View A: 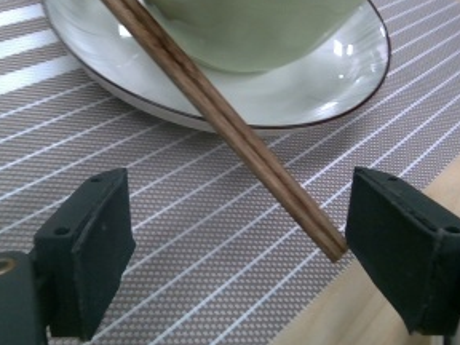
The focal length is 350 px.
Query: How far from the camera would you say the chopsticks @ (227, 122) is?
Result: 0.117m
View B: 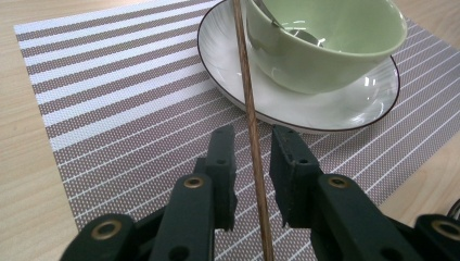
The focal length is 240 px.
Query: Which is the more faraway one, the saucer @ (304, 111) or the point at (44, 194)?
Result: the saucer @ (304, 111)
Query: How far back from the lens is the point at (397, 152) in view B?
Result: 0.200m
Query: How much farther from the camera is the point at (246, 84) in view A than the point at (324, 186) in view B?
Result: 0.113m
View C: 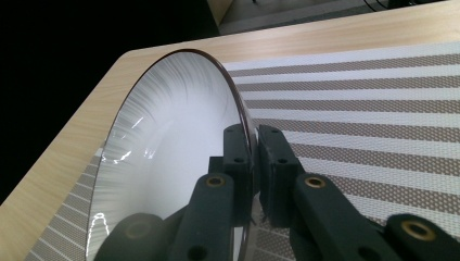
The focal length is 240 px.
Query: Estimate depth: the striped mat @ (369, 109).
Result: 0.179m
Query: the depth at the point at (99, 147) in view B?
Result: 0.165m
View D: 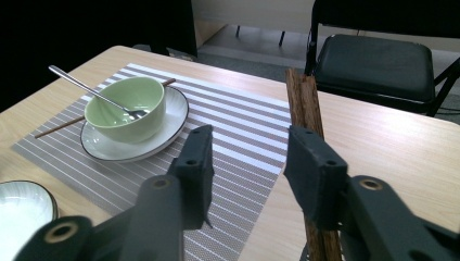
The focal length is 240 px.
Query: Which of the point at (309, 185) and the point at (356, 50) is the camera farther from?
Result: the point at (356, 50)
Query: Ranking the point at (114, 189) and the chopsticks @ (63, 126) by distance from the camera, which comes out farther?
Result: the chopsticks @ (63, 126)
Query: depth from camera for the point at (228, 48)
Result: 1.932m
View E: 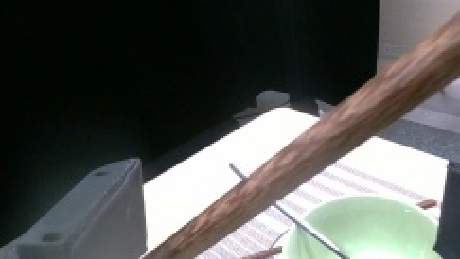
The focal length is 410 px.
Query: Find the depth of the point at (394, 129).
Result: 1.705m
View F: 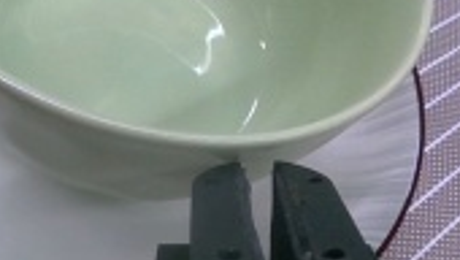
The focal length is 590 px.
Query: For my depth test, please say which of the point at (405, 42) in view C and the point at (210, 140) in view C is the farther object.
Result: the point at (405, 42) in view C
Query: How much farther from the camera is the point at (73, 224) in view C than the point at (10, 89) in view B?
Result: 0.065m
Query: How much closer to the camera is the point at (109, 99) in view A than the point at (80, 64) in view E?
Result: 1.131m
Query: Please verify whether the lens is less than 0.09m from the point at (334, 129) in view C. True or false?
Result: false
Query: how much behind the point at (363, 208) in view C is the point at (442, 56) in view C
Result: 0.034m
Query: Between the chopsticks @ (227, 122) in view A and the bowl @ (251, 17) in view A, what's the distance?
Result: 0.043m
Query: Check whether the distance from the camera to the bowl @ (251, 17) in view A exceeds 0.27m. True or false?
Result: false
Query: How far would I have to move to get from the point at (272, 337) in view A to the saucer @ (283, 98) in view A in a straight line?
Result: 0.113m
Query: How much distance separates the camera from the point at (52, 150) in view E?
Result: 1.325m
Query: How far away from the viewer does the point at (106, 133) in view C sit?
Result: 0.317m
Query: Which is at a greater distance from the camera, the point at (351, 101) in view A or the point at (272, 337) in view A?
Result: the point at (351, 101) in view A
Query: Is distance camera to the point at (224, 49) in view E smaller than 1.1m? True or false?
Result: false
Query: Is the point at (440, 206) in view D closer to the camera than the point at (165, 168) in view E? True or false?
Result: true
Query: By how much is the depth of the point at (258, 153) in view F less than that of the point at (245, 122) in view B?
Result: 0.103m
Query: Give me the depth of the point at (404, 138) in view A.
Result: 0.202m
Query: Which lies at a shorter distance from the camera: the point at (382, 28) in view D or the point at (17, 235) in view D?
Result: the point at (17, 235) in view D
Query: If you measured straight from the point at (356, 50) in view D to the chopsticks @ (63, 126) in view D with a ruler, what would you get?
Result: 0.988m
